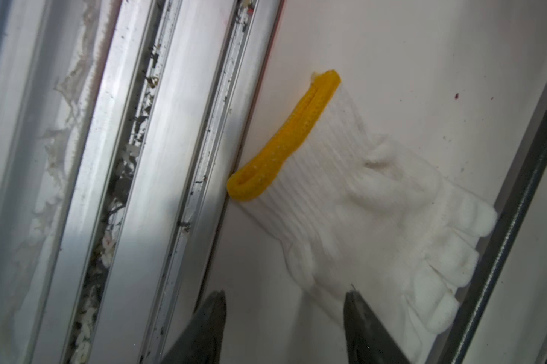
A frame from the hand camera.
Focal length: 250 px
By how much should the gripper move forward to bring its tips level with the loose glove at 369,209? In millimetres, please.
The loose glove at 369,209 is 61 millimetres ahead.
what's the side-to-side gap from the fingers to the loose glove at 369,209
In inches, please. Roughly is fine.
For the loose glove at 369,209: 2 inches to the right.
